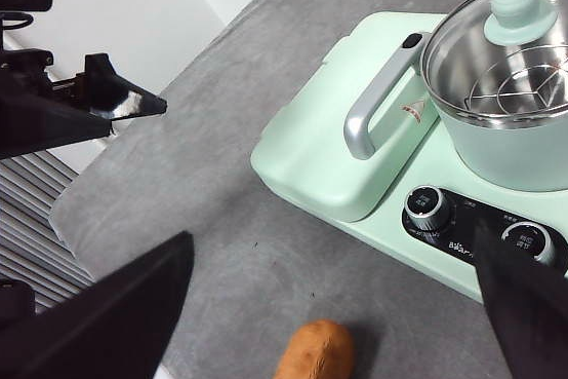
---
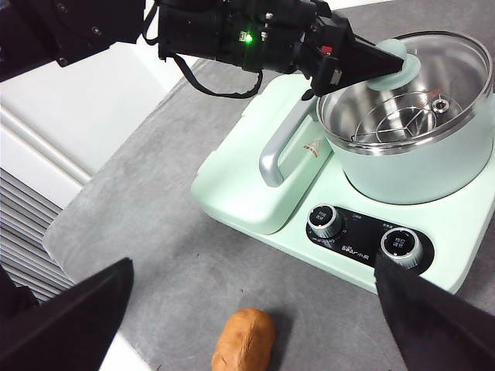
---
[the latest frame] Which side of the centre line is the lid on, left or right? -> Right.
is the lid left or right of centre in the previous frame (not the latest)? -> Right.
